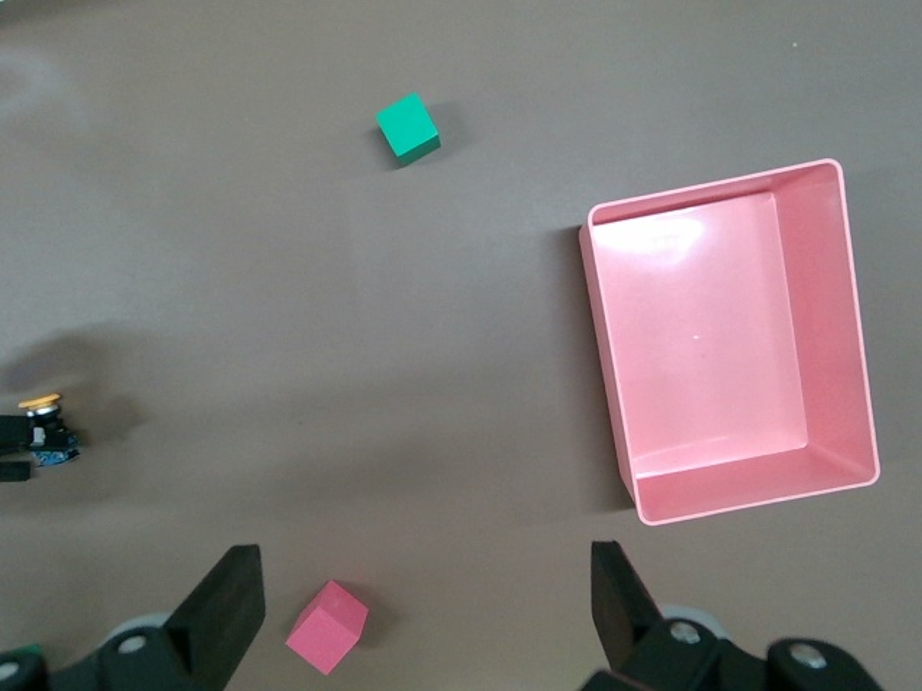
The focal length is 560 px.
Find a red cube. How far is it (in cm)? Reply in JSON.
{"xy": [326, 628], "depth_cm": 61.6}
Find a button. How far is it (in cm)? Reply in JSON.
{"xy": [51, 432], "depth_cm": 62.1}
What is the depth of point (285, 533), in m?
0.664
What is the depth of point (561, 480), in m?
0.653
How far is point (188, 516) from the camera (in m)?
0.664
